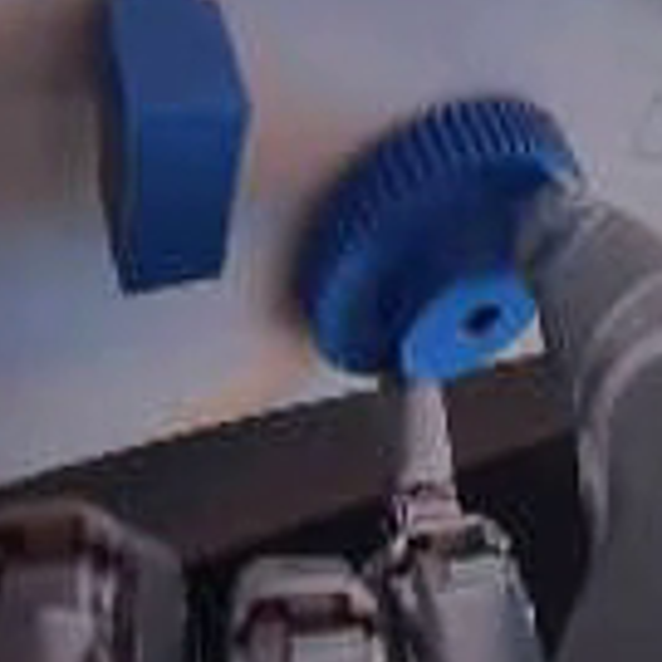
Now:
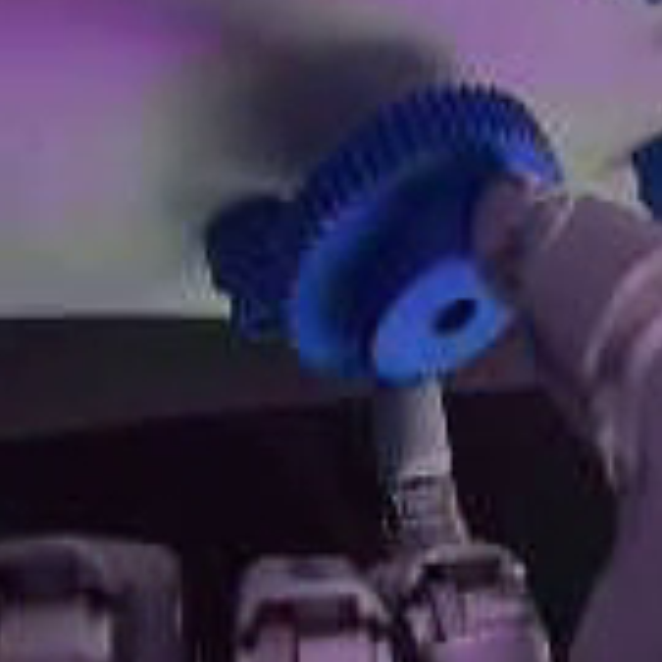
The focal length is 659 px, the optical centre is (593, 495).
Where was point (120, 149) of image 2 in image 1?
out of view
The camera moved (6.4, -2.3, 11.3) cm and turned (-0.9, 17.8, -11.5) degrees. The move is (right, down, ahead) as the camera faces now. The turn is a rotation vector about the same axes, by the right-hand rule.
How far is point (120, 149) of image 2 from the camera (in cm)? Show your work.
Match in image 1: out of view, so can't triangulate
Depth by eye ≈ 9.5 cm
